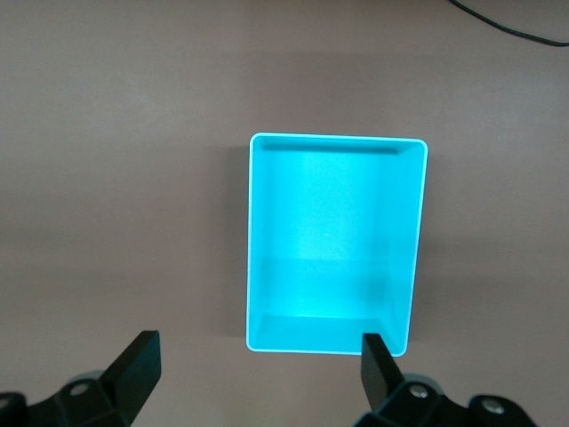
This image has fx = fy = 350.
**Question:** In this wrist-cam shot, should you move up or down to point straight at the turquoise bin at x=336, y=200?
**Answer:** That's a move up.

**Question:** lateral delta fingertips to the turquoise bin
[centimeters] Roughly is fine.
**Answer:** Maybe 10 centimeters to the right.

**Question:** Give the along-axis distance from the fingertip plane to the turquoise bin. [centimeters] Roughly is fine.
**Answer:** Roughly 41 centimeters ahead of the tips.

